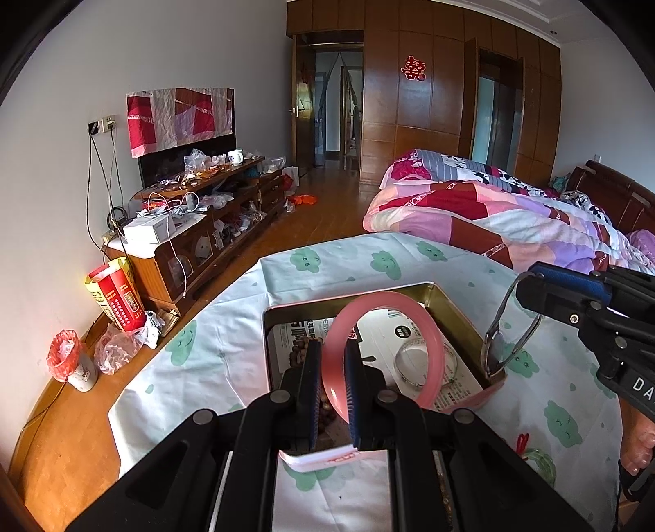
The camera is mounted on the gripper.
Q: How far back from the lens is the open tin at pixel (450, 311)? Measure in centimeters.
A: 25.2
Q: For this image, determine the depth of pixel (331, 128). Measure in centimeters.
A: 398.9
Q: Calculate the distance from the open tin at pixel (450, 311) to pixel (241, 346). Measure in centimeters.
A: 22.7
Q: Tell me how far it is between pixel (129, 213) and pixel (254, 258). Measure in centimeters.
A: 83.3
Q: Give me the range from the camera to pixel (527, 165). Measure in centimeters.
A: 207.5
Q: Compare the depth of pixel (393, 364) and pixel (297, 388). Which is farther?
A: pixel (393, 364)
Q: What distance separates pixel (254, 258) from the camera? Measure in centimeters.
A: 151.0
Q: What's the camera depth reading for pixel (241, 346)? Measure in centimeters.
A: 24.6
